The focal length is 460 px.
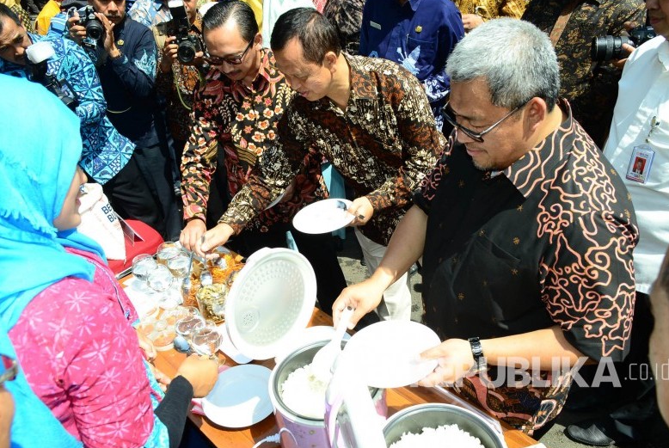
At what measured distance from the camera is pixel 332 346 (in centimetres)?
124

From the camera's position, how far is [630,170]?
1.89 meters

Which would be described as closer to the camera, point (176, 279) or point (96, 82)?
point (176, 279)

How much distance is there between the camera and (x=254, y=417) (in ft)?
4.50

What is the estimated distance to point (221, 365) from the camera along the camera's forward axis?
5.20ft

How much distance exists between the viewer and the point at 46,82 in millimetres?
2639

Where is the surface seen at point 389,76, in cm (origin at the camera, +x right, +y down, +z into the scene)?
(23, -61, 189)

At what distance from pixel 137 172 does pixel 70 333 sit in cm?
265

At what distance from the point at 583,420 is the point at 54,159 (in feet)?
8.19

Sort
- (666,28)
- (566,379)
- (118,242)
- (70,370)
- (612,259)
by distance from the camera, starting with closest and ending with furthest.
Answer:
(70,370)
(612,259)
(566,379)
(666,28)
(118,242)

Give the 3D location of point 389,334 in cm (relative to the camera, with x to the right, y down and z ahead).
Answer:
(14, 28, 118)

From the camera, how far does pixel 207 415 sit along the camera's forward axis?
1.38m

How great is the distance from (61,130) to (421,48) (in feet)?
8.28

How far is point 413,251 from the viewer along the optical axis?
1.65 metres

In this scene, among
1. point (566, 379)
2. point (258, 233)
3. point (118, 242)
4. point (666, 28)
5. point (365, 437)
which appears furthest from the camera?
point (258, 233)

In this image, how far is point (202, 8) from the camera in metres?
3.51

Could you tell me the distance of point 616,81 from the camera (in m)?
2.47

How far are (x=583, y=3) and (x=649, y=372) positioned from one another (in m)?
1.96

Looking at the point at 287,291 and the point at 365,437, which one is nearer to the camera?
the point at 365,437

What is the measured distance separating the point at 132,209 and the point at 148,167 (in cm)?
34

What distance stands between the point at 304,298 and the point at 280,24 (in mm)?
1096

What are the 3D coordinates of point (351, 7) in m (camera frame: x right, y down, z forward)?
(0.13, -1.65, 3.51)
